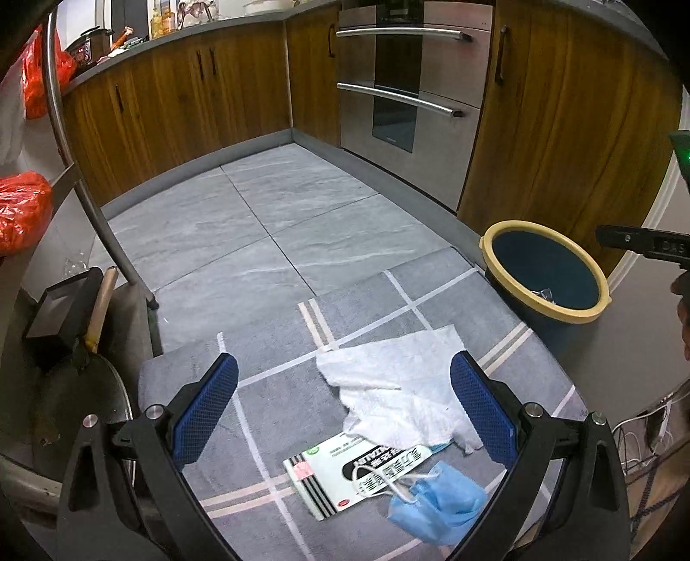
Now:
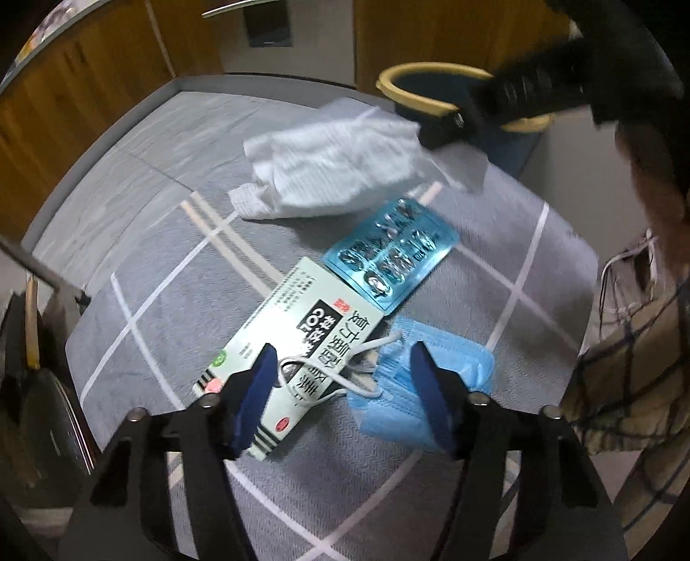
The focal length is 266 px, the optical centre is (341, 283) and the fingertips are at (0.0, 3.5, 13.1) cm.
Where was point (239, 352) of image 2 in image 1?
[329, 451]
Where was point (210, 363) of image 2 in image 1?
[304, 450]
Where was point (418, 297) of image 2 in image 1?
[455, 447]
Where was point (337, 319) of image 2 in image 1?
[402, 450]
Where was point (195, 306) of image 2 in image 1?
[296, 401]
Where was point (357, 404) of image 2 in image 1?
[395, 503]
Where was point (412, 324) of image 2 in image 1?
[446, 466]
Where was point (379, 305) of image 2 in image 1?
[430, 448]
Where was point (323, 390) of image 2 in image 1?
[378, 489]
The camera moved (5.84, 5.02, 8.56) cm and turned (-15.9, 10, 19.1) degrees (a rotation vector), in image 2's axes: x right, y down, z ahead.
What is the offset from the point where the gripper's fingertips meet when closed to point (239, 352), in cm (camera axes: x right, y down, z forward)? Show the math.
Match in image 1: (329, 451)
Lens distortion: too large to triangulate
Depth: about 16.3 cm
Right of the camera: about -6.8 cm
Down from the camera: about 4.6 cm
Offset = (right, down, depth) - fingertips = (-6.8, 4.6, 16.3) - (0.0, 3.5, 13.1) = (-6.8, 1.1, 3.2) cm
Is that point where the fingertips would close? no
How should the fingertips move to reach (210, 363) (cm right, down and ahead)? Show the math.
Match in image 1: (304, 450)
Lens distortion: too large to triangulate
Depth: about 17.7 cm
Right of the camera: about -9.9 cm
Down from the camera: about 6.0 cm
Offset = (right, down, depth) - fingertips = (-9.9, 6.0, 17.7) - (0.0, 3.5, 13.1) = (-9.9, 2.5, 4.6) cm
Is that point where the fingertips would close? no
